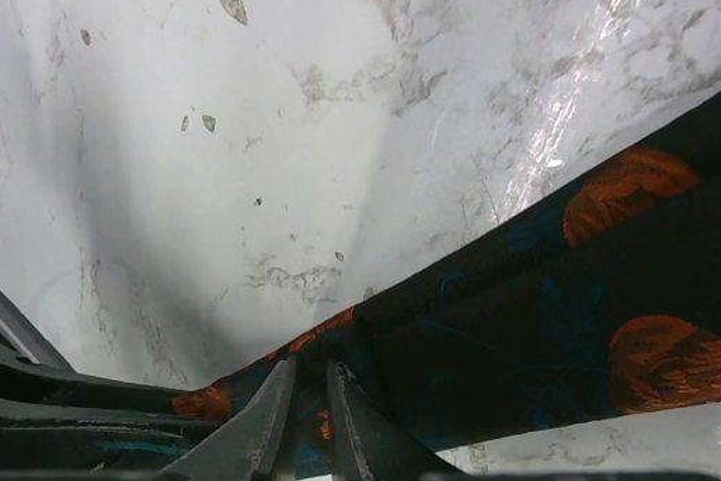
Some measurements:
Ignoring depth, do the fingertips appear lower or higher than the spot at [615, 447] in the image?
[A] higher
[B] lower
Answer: A
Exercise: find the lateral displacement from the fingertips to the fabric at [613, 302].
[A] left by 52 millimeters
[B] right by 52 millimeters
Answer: B
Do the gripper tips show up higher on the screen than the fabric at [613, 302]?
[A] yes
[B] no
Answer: B
